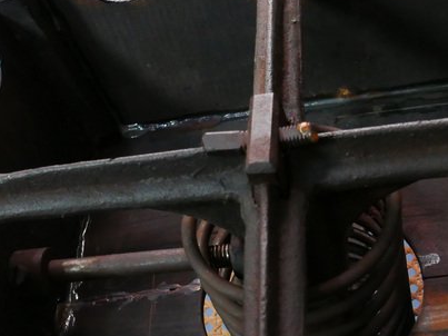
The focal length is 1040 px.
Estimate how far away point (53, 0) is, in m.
0.53
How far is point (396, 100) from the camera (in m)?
0.57
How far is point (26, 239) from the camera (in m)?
0.51
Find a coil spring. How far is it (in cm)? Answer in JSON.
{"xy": [331, 303], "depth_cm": 44.8}
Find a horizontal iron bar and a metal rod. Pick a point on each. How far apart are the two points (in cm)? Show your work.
Horizontal iron bar: pixel (315, 166), depth ~ 40.5 cm
Metal rod: pixel (118, 265), depth ~ 49.7 cm
Gap across the image ~ 10.2 cm
Depth gap = 49.7 - 40.5 = 9.2 cm
Total distance = sqrt(gap across the image**2 + depth gap**2) = sqrt(10.2**2 + 9.2**2) = 13.7 cm
